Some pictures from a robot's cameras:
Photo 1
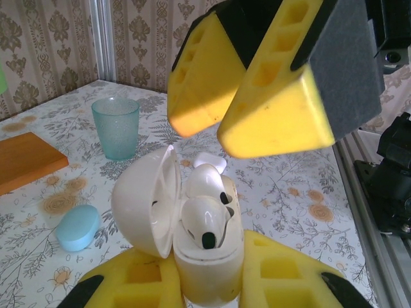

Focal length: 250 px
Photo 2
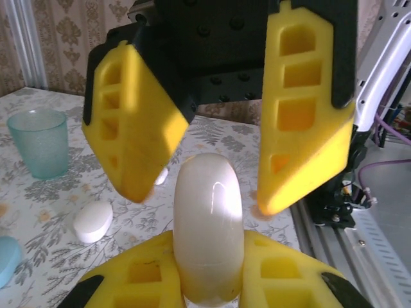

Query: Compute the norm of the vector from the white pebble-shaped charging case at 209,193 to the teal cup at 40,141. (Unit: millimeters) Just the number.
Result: 382
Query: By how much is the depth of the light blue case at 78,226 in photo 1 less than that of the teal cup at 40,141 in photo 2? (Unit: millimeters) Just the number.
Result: 61
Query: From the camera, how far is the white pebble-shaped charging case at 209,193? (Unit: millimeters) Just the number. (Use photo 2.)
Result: 67
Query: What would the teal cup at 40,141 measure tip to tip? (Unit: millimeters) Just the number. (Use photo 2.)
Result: 114
